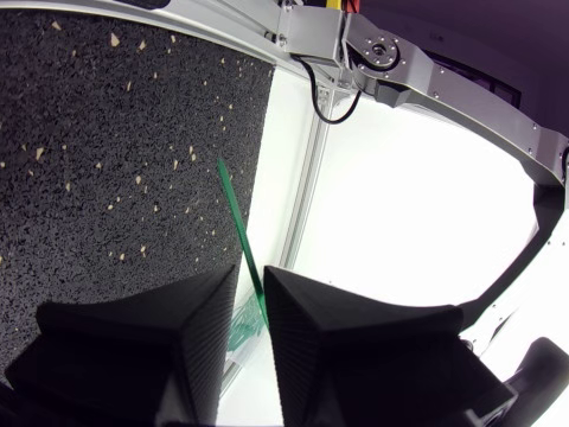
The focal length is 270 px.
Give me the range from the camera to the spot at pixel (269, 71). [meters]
Around 0.288 m.

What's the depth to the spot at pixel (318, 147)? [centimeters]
Around 67.3 cm.

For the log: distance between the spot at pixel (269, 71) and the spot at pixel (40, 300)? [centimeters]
Around 31.4 cm.

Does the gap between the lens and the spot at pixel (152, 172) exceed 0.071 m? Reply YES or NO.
YES.

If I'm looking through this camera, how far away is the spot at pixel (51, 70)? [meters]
Around 0.073 m.

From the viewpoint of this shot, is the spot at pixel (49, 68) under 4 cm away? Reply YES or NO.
NO.

